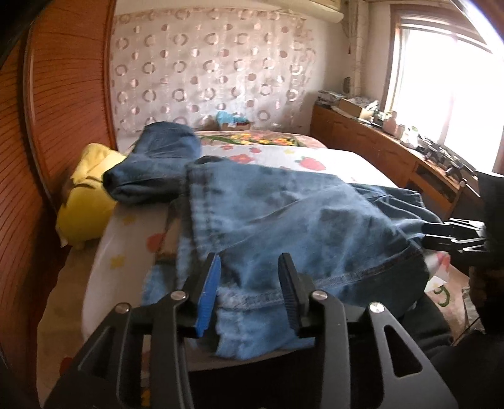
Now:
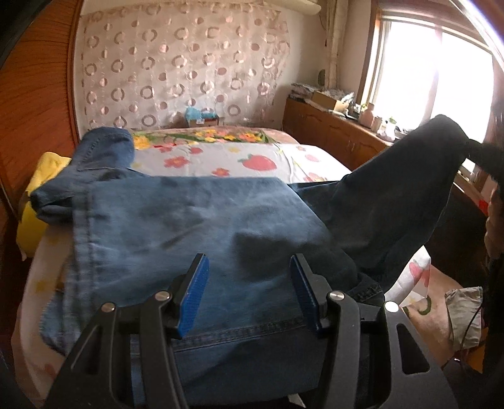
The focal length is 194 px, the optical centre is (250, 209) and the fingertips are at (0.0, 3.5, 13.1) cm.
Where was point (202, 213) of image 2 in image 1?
[294, 196]
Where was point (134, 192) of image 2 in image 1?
[241, 174]
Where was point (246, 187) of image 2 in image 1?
[318, 180]
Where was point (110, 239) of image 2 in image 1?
[224, 210]
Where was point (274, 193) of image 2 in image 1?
[339, 186]
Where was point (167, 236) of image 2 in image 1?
[270, 211]
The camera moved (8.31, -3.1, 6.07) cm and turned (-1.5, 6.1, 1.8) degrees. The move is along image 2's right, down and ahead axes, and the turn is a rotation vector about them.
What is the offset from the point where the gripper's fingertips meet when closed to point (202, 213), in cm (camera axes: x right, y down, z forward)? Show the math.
Match in image 1: (294, 196)
Lens distortion: small
With the camera's turn undone = (294, 196) rotated by (1.5, -6.1, -1.8) degrees = (272, 190)
Shift in x = 272 - 202 = 70 px
Pixels from centre = 272 - 250 = 22 px
Depth = (focal length * move right - pixels from centre * move ahead) / shift = (194 * 8.31 - 22 * 6.07) / 70 = (1612.14 - 133.54) / 70 = 1478.6 / 70 = 21.1 cm
Right of the camera = (x - centre x) * depth / focal length = (202 - 250) * 21.1 / 194 = -5.2 cm
Down from the camera = (y - centre y) * depth / focal length = (213 - 209) * 21.1 / 194 = 0.4 cm
From the fingertips = (right, down, depth) - fingertips = (-5.2, 0.4, 21.1) - (0.0, 3.5, 13.1) = (-5.2, -3.1, 8.0) cm
Between the fingers? no
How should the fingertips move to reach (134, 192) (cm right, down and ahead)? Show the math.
Match in image 1: (241, 174)
Lens distortion: too large to triangulate
Estimated depth: about 17.9 cm
Right of the camera: about -12.2 cm
Down from the camera: about -1.8 cm
From the fingertips = (right, down, depth) - fingertips = (-12.2, -1.8, 17.9) - (0.0, 3.5, 13.1) = (-12.2, -5.3, 4.8) cm
Between the fingers? no
